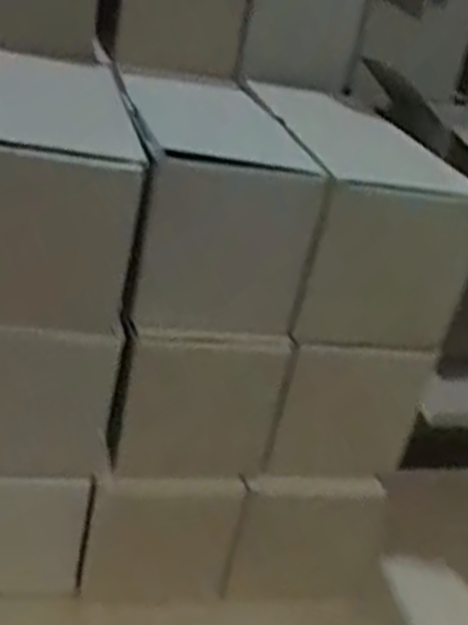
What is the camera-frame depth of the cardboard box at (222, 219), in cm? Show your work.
Edge pixels: (219, 84), (219, 332)
Physical size across the line of sight ~ 15.6 cm
Size in the image = 332 - 84 = 248 px
Focal length ~ 790 px
Distance = focal length * physical size / size in the image = 790 * 15.6 / 248 = 49.7 cm
